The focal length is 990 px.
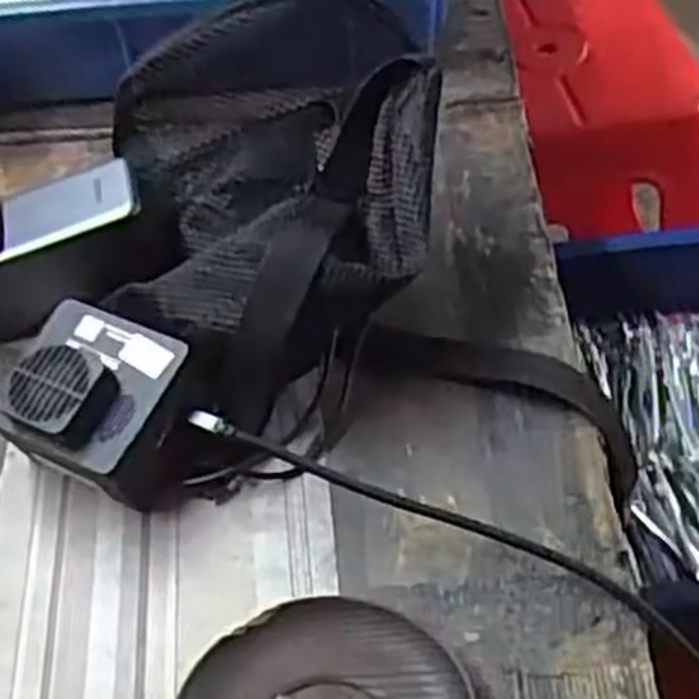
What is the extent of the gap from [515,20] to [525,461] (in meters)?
0.666

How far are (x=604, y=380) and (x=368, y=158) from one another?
0.237 metres

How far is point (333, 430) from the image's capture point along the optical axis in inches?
19.46

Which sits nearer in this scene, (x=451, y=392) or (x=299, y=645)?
(x=299, y=645)

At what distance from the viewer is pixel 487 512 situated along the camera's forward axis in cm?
45.4

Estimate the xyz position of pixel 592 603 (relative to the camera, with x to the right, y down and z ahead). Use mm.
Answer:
(104, 109, 417)

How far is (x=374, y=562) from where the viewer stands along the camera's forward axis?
1.444ft

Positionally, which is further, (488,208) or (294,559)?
(488,208)

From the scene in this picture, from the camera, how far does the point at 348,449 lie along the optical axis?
1.589 ft

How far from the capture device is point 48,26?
0.630 meters

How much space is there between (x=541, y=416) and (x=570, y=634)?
0.381 ft

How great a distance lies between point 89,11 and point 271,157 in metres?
0.166

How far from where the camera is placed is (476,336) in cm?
52.3

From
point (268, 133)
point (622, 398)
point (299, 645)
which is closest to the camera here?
point (299, 645)

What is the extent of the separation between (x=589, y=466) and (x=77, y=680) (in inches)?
9.81

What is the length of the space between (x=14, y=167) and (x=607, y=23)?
62.9cm

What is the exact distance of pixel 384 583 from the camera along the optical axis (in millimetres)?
434

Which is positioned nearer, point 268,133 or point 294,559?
point 294,559

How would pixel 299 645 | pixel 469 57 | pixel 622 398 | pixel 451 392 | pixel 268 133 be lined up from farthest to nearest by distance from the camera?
pixel 469 57
pixel 622 398
pixel 268 133
pixel 451 392
pixel 299 645

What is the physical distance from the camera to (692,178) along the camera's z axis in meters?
0.979

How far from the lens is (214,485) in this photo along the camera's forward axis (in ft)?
1.531

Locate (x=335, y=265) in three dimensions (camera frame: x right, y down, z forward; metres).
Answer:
(-0.007, -0.038, 0.463)

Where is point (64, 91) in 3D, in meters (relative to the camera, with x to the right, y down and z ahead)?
(-0.187, -0.169, 0.665)
